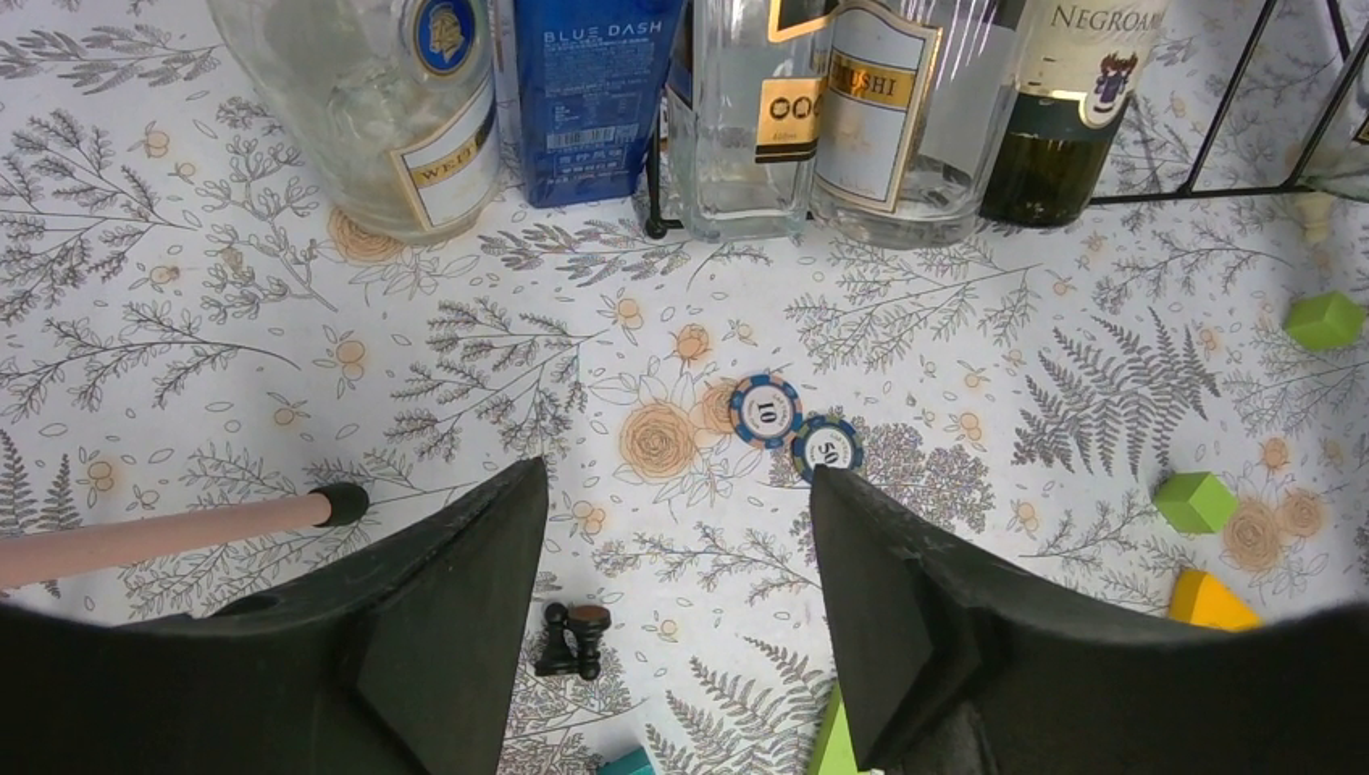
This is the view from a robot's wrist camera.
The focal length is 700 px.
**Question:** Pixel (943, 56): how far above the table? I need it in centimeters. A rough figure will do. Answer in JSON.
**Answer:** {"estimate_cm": 12}

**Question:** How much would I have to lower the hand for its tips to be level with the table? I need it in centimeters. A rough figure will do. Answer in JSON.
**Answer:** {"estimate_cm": 21}

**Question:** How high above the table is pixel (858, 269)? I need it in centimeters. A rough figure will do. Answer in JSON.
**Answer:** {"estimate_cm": 0}

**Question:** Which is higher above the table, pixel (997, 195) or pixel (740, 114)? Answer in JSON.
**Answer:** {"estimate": "pixel (740, 114)"}

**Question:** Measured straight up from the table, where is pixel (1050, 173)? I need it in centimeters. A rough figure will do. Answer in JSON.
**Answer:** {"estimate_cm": 6}

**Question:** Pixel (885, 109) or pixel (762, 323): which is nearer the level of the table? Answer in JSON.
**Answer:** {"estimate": "pixel (762, 323)"}

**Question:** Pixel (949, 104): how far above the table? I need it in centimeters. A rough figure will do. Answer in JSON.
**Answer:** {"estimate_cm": 11}

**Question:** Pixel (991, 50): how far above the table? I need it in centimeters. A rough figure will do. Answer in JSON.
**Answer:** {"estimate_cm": 11}

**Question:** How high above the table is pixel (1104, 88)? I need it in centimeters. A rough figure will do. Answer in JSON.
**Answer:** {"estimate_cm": 10}

